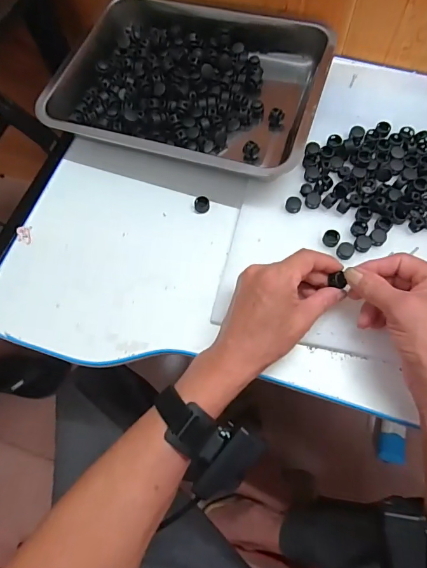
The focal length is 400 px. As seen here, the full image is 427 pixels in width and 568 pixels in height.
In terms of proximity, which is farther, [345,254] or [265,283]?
[345,254]

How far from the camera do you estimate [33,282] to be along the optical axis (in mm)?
435

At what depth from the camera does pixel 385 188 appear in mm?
428

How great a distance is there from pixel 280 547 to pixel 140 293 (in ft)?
1.833

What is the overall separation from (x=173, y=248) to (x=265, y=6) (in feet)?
1.130

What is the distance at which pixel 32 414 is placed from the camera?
105.0 cm

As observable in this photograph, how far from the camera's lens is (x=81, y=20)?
577 millimetres

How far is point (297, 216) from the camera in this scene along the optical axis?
0.432 metres

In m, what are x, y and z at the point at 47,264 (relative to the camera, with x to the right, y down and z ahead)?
(-0.183, -0.022, 0.443)

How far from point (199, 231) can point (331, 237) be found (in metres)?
0.145

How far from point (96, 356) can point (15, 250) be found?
0.516 ft

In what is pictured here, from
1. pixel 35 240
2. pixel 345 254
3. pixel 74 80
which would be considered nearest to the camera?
pixel 345 254

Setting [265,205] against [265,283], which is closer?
[265,283]

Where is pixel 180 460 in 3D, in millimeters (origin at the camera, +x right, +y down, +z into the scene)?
(-26, 144, 329)

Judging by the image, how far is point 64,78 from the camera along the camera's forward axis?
49.2 cm

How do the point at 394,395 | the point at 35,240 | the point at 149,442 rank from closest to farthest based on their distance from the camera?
1. the point at 149,442
2. the point at 394,395
3. the point at 35,240

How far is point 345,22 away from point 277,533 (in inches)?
31.52

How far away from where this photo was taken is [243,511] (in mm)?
750

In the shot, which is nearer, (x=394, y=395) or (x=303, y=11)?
(x=394, y=395)

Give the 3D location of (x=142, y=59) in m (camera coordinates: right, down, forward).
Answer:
(-0.091, -0.288, 0.502)

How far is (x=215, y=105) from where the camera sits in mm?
479

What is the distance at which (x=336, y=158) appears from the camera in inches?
17.71

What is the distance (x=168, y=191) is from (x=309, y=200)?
16.3 centimetres
